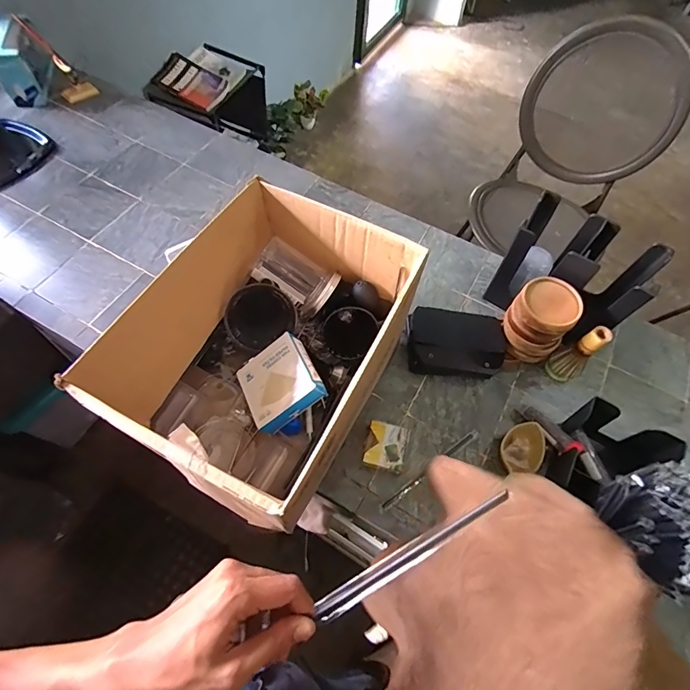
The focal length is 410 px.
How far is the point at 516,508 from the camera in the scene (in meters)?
0.34

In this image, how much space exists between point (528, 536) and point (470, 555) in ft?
0.18

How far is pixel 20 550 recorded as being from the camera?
4.335 ft

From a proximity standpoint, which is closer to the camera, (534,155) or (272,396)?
(272,396)

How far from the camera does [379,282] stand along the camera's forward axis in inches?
27.37

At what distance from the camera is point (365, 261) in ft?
2.19

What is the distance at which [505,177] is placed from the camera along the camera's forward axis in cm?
150.1

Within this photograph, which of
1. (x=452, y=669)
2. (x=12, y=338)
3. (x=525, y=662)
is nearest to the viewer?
(x=525, y=662)

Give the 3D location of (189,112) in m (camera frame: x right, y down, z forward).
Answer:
(-0.630, -0.939, 1.674)

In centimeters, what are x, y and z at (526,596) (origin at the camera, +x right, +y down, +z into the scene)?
(13.2, 18.2, 30.0)

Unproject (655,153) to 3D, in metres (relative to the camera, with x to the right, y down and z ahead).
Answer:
(0.919, -0.566, 1.225)

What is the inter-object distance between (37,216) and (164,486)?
3.998 ft

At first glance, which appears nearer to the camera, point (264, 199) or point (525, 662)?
point (525, 662)

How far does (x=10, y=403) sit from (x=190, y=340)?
1.03 metres

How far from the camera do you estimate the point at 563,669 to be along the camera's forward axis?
0.26 metres

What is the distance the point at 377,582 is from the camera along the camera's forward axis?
0.30 metres

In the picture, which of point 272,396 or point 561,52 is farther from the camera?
point 561,52

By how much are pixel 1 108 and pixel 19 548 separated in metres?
1.33

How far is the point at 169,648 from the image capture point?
0.951 ft

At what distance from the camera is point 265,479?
0.61 meters

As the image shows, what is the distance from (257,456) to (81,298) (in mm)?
529

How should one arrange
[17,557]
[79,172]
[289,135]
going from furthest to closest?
1. [289,135]
2. [17,557]
3. [79,172]

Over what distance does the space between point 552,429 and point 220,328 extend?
1.941ft
